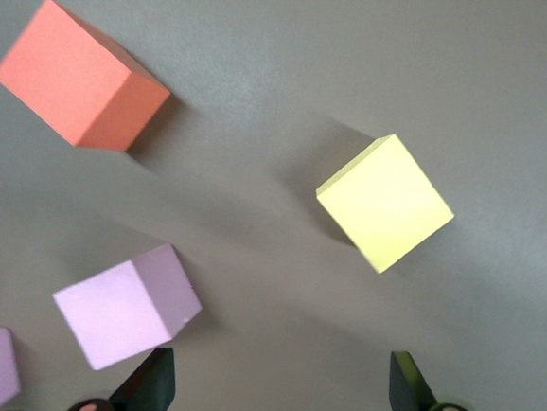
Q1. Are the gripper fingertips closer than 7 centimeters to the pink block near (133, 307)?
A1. No.

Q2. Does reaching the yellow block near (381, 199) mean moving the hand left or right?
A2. Right.

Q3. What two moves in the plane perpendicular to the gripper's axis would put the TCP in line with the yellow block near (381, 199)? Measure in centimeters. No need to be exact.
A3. Right: 6 centimeters, up: 8 centimeters.

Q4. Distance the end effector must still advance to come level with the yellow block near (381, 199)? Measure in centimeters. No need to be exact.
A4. 7 centimeters.

